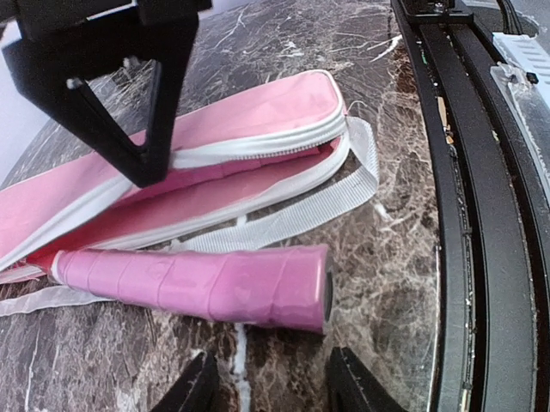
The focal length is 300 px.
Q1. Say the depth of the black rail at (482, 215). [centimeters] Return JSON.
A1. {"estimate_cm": 11}

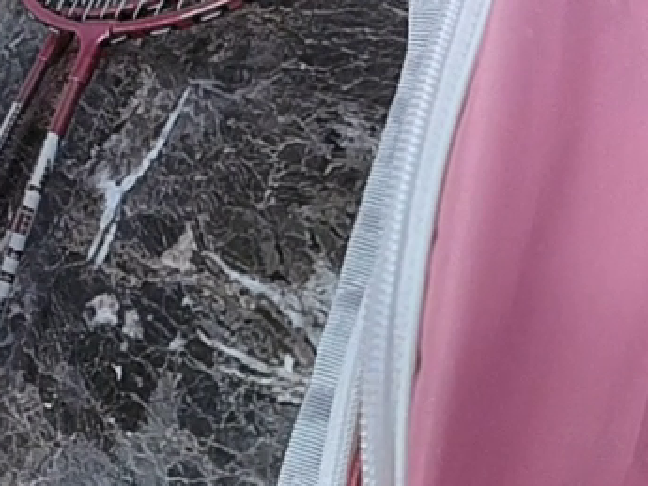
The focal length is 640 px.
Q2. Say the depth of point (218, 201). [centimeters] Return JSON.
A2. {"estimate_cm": 21}

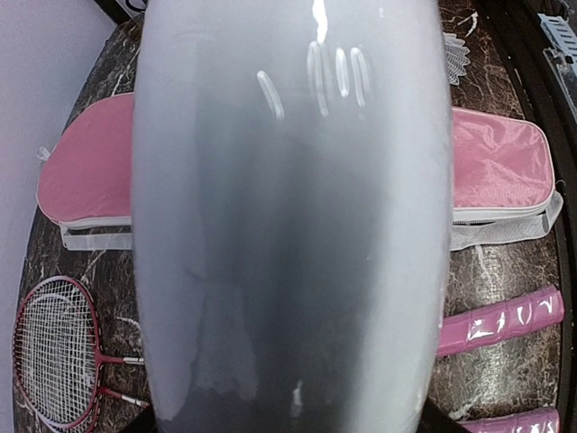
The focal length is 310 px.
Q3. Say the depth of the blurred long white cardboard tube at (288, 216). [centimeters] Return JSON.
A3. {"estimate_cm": 5}

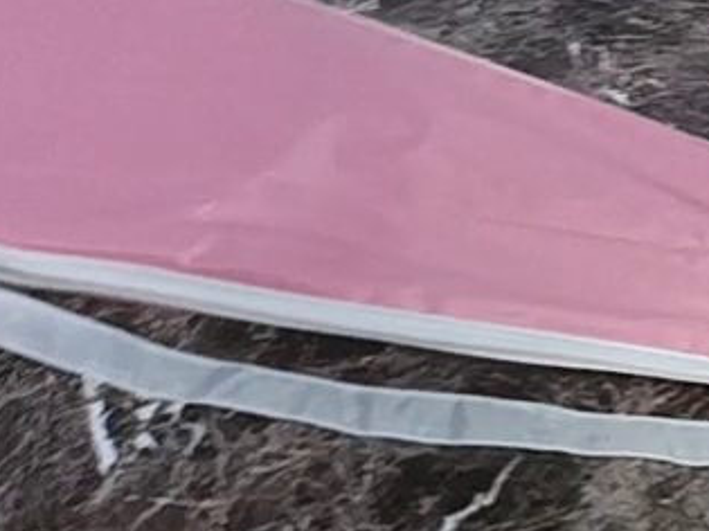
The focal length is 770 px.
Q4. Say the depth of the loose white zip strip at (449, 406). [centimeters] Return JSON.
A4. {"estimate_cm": 26}

